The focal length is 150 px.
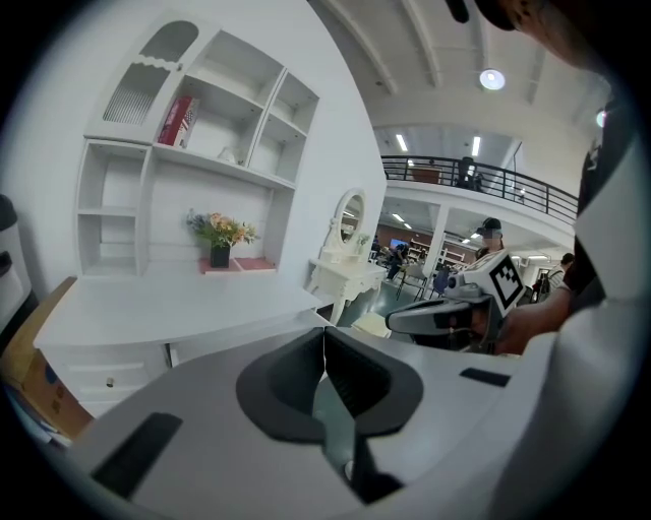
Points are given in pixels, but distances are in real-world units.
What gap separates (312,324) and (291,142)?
3.570 feet

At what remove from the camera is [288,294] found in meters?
0.705

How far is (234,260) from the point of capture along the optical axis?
2.864 ft

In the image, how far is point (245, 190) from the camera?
84.5 centimetres

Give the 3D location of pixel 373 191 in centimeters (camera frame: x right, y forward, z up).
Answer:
(72.1, 208.8, 95.7)

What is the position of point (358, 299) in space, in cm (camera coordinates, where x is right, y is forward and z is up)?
(60.3, 262.8, -75.7)

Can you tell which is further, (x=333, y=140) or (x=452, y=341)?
(x=333, y=140)

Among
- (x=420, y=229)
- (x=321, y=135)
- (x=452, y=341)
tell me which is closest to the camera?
(x=452, y=341)

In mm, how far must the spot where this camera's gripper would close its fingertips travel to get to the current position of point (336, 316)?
1273

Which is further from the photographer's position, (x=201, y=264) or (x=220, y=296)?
(x=201, y=264)

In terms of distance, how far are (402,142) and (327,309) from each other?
193.59 inches

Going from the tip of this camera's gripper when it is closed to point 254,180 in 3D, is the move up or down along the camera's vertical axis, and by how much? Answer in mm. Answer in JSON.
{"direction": "up", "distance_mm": 493}

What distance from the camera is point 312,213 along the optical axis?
133.5cm

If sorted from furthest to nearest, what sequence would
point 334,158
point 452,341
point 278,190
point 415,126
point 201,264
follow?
1. point 415,126
2. point 334,158
3. point 278,190
4. point 201,264
5. point 452,341

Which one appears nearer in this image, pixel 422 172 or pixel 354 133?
pixel 354 133

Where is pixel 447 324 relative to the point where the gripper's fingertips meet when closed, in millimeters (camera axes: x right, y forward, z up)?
(141, 39, -30)

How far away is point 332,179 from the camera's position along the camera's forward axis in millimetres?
1384

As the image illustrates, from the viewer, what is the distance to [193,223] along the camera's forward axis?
2.066ft

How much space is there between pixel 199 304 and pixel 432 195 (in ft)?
15.820

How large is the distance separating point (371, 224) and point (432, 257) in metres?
2.323

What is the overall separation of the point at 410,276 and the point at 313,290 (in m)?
2.996

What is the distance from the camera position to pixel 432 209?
13.151 ft

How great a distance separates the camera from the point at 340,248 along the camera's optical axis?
1.725m

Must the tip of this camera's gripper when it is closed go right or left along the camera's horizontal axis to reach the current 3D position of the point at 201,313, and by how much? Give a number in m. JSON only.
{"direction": "left", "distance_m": 0.398}

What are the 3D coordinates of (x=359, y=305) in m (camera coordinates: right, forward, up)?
(0.577, 2.425, -0.804)

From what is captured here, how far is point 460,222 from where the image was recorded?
385.6cm

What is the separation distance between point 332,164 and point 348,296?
123.2 centimetres
